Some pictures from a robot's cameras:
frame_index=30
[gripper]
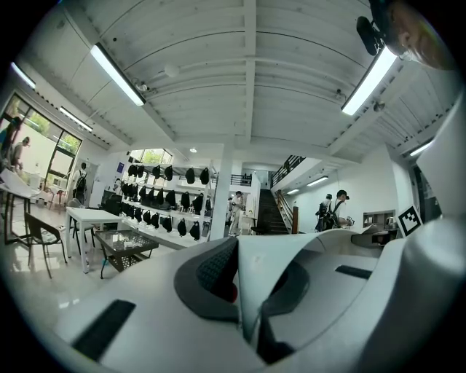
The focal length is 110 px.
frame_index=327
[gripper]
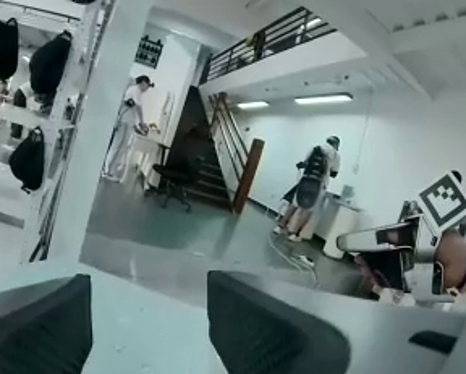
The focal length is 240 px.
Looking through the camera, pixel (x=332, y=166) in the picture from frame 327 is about 13.5 ft away.
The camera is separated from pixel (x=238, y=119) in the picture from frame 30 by 6.3 ft.
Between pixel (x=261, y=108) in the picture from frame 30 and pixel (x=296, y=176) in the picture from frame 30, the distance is 10.9 ft.
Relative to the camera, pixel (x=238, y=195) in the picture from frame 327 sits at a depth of 13.5 ft.
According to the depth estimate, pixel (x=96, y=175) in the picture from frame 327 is 4.4 ft from the camera.
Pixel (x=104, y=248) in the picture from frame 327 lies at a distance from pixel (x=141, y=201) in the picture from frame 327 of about 3.9 ft.
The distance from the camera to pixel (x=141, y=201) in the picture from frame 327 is 9.0 ft.
